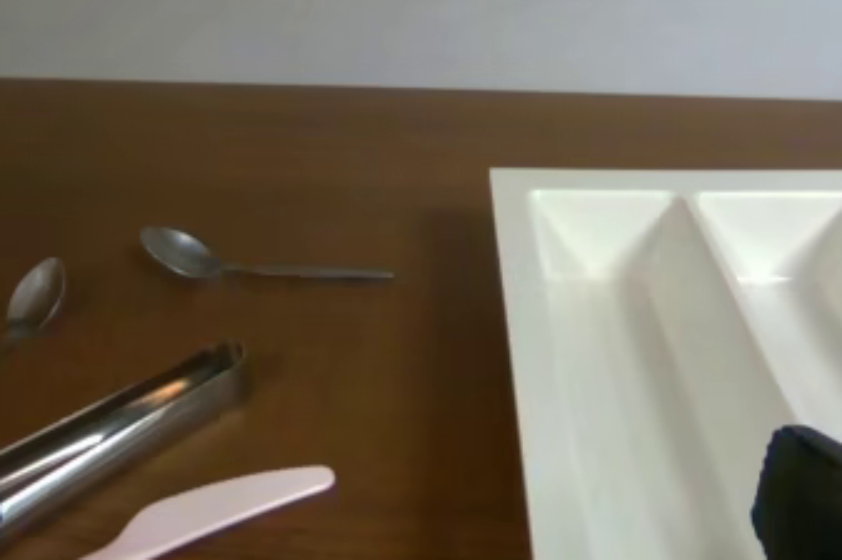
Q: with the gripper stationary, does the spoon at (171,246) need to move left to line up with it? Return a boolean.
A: false
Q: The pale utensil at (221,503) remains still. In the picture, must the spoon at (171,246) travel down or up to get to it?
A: down
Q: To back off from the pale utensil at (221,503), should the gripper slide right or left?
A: right
